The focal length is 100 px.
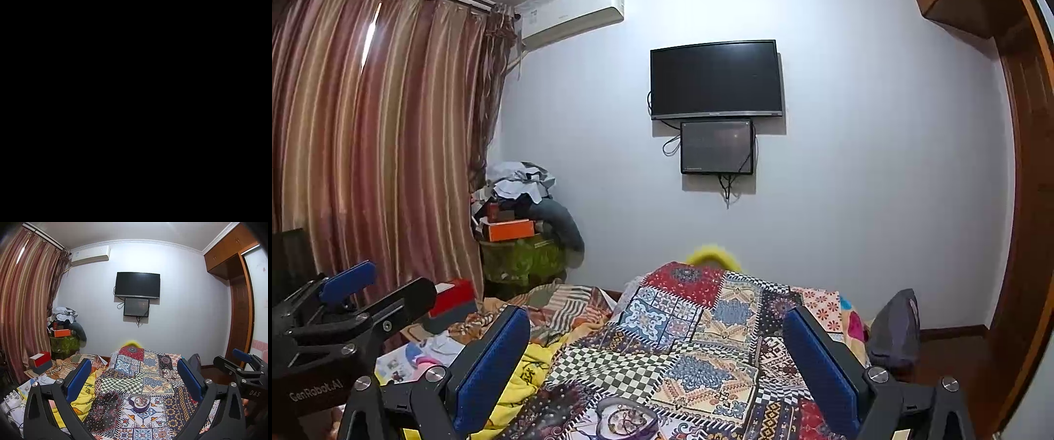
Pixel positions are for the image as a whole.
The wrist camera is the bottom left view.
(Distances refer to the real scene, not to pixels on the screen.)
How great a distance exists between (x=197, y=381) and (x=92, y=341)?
74.74 inches

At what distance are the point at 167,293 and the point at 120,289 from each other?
2.602 feet

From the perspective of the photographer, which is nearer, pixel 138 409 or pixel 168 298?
pixel 138 409

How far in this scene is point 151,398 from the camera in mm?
430

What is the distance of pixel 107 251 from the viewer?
1442mm

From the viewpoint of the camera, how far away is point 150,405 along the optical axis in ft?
1.228

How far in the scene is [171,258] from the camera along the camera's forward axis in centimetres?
151.1

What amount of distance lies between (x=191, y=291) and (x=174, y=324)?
0.712 metres

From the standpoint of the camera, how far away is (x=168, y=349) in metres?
1.719

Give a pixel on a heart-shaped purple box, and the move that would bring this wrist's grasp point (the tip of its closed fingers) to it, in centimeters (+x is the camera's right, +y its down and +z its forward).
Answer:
(140,403), offset (2.4, 28.9, 23.7)

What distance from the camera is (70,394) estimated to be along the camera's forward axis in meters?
0.065

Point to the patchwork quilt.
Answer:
(147, 372)

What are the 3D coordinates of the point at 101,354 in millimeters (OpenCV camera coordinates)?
(-604, 451, 1799)

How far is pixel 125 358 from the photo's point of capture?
88.0 cm

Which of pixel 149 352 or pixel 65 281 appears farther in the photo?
pixel 65 281

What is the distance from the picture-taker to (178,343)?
1.694m

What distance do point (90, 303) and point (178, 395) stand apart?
182.3cm

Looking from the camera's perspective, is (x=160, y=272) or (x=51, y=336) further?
(x=160, y=272)

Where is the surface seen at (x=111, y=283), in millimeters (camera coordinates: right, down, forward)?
(-409, -810, 1632)
